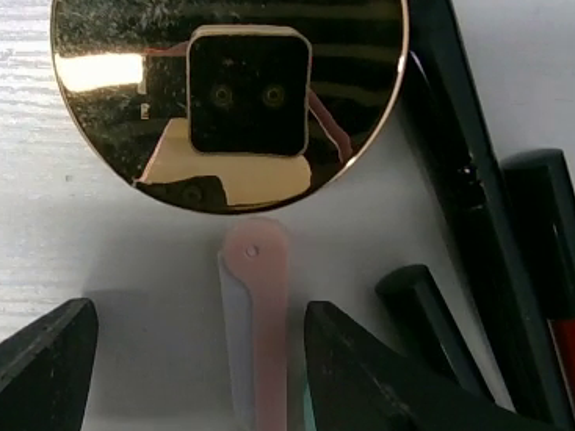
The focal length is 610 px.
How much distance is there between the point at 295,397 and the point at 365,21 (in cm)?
9.6

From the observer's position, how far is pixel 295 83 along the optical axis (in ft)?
0.304

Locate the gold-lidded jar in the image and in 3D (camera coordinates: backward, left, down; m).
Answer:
(229,28), at (-0.090, 0.009, -0.027)

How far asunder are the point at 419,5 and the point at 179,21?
0.196ft

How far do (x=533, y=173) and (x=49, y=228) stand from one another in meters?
0.109

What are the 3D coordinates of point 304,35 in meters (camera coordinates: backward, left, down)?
(-0.091, -0.002, -0.026)

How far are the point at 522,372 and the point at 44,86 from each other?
128 mm

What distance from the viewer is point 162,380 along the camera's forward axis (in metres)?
0.147

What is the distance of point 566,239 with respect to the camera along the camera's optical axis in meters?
0.140

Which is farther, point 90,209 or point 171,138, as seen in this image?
point 90,209

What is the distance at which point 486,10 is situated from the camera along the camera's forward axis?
0.139m

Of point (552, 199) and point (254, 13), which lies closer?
point (254, 13)

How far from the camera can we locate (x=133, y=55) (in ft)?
0.293

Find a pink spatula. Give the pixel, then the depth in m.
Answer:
(270, 389), 0.150 m

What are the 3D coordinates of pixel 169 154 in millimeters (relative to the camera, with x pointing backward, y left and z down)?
(-93, 18, -9)

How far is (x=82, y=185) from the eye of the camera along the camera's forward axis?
0.136 metres

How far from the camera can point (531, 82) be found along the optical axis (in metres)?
0.143

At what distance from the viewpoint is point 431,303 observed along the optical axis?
141 millimetres

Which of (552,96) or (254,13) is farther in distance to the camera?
(552,96)
